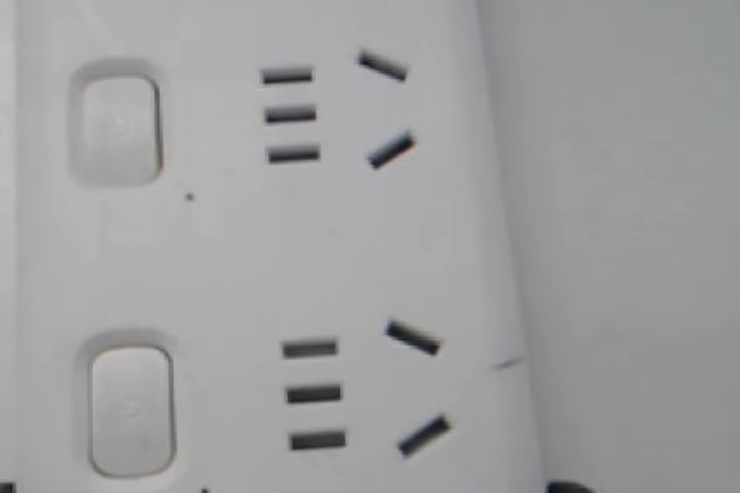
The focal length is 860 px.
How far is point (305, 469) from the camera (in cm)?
11.0
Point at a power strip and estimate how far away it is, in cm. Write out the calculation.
Position in the image: (281, 453)
Endpoints: (21, 314), (518, 314)
Apparent size = 518 − 21 = 497 px
Actual size ≈ 6.8 cm
Depth = focal length × actual size ÷ apparent size = 860 × 6.8 ÷ 497 = 11.8 cm
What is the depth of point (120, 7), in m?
0.130
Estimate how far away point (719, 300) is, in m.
0.148
